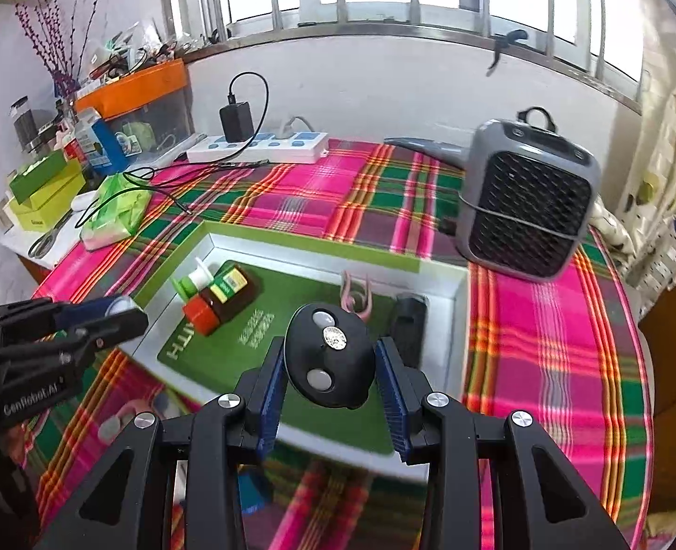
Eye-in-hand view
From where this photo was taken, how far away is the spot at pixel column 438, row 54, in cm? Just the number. 39
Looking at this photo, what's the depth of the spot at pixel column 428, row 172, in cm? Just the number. 37
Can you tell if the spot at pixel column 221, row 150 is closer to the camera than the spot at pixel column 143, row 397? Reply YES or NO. NO
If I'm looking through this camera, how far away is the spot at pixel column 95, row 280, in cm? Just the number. 26
